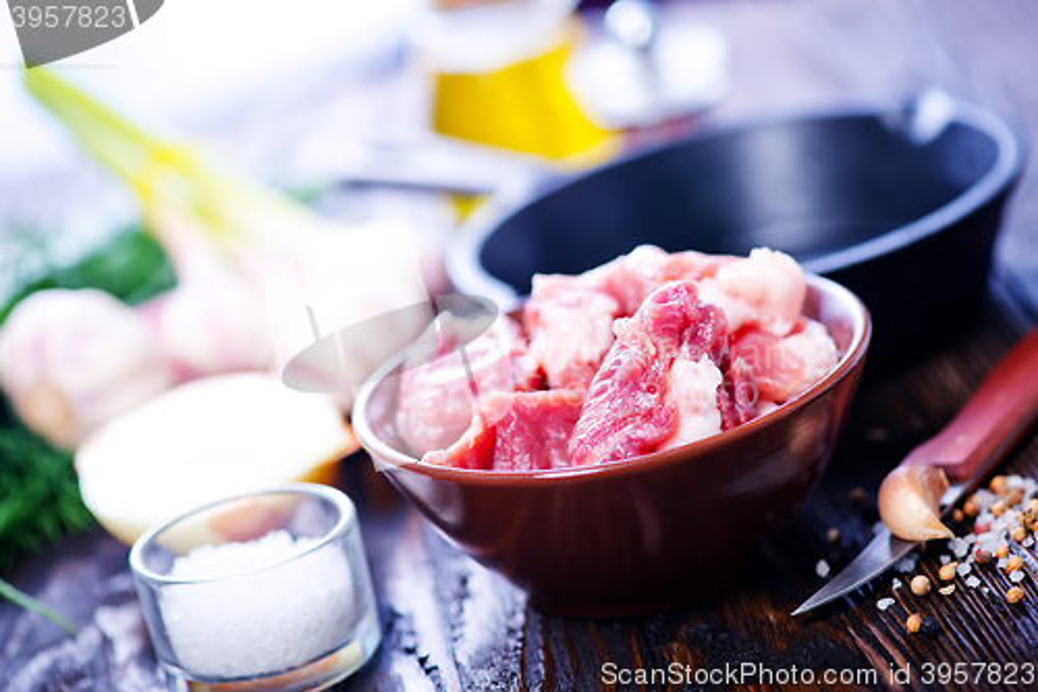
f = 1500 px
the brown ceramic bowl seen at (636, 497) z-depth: 39 cm
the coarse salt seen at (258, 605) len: 5 cm
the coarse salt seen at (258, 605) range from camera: 43 cm
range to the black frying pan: 62 cm
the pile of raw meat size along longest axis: 12 cm
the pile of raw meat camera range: 40 cm
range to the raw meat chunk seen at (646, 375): 40 cm
